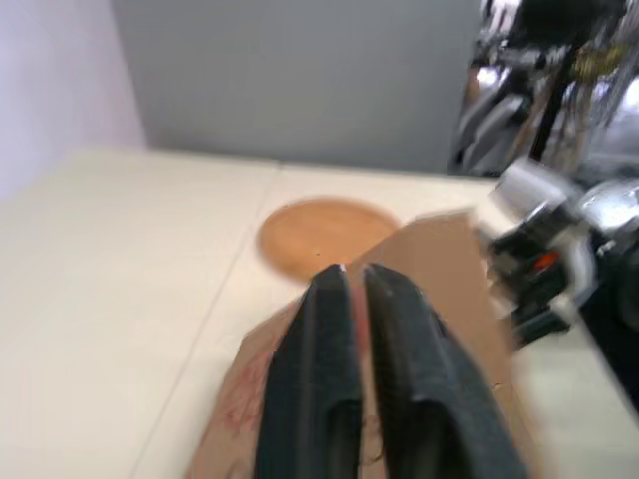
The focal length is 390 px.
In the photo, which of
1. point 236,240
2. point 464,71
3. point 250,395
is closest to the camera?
point 250,395

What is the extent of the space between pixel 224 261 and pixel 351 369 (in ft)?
1.57

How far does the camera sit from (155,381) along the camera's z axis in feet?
1.20

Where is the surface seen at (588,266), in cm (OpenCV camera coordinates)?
(18.7, 1.8, 27.4)

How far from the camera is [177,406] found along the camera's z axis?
0.34m

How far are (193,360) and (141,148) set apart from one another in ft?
2.31

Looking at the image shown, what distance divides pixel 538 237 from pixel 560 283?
0.04 m

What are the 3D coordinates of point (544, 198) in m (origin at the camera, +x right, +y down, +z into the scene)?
(0.153, -0.029, 0.269)

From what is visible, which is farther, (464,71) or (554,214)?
(464,71)

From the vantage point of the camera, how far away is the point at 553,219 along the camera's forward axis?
264 mm

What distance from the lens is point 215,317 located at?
438mm

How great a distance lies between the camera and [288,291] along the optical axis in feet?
1.57

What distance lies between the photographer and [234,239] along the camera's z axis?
567 mm

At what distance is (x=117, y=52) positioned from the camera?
82.4 centimetres

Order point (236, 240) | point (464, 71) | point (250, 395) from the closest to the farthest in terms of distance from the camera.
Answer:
point (250, 395)
point (236, 240)
point (464, 71)

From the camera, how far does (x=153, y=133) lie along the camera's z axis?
2.913ft

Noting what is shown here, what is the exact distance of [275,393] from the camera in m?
0.06

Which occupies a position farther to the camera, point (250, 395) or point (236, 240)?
point (236, 240)

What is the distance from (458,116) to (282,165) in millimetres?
374

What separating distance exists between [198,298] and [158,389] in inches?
4.90

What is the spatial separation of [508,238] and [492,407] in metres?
0.25

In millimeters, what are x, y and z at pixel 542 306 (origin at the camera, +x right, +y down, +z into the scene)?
(158, 47, 281)
